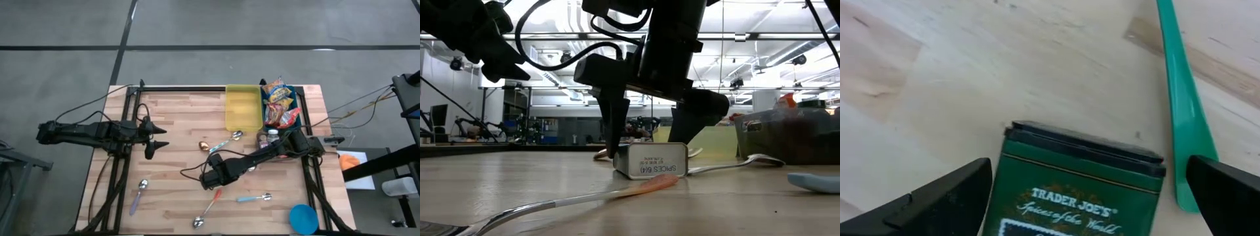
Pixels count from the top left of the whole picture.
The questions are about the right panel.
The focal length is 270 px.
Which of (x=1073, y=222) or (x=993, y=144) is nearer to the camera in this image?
(x=1073, y=222)

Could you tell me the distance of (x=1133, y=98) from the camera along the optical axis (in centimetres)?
11.5

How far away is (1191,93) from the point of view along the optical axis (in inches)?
4.26

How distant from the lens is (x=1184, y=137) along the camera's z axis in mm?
109

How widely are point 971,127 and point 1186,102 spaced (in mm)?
94

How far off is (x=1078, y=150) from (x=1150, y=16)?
6.7 centimetres

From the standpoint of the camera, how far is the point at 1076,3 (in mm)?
118

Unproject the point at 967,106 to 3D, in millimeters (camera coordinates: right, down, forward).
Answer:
(-37, -5, 127)

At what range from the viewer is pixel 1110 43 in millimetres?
116

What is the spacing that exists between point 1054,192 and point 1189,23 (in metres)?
0.088

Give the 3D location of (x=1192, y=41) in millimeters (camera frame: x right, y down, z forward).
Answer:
(60, -32, 110)

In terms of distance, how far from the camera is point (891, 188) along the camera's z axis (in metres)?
0.135

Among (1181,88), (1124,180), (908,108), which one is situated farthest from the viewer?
(908,108)

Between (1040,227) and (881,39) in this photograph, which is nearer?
(1040,227)

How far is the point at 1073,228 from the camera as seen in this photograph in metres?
0.091

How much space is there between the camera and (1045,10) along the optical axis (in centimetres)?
12.0

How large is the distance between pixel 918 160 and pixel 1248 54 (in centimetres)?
15.3
